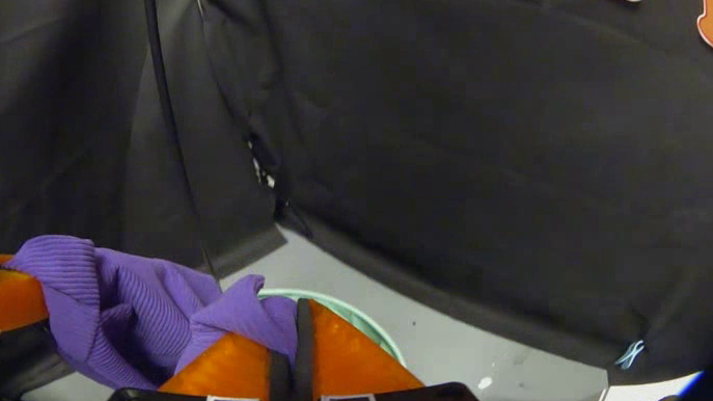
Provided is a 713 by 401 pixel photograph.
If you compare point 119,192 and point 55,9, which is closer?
point 55,9

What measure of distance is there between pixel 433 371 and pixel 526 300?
0.32 metres

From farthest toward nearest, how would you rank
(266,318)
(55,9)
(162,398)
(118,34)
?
1. (118,34)
2. (55,9)
3. (266,318)
4. (162,398)

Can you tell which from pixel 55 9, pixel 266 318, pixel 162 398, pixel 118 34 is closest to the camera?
pixel 162 398

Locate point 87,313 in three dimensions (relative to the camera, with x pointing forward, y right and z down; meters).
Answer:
(0.093, -0.102, 0.056)

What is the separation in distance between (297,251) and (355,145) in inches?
18.96

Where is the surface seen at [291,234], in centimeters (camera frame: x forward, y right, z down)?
(109.7, -21.6, 13.1)

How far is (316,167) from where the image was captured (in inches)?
32.39

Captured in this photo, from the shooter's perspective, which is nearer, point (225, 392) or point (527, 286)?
point (225, 392)

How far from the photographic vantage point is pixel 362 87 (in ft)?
2.09

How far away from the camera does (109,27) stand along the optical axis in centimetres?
55.1

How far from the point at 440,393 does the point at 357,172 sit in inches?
27.84

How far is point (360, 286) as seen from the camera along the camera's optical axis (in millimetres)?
941

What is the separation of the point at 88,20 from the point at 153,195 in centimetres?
62.7

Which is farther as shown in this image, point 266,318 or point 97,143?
point 97,143

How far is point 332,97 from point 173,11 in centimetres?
52.5

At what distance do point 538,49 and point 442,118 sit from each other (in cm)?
24.3

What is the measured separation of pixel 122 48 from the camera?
61.3cm

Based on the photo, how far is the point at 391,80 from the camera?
1.972 ft

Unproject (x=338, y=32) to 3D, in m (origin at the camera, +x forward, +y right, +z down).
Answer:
(0.581, -0.021, -0.374)

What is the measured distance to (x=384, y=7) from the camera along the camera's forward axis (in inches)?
20.07

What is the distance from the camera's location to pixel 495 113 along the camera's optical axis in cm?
56.0

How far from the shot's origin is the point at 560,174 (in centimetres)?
57.0
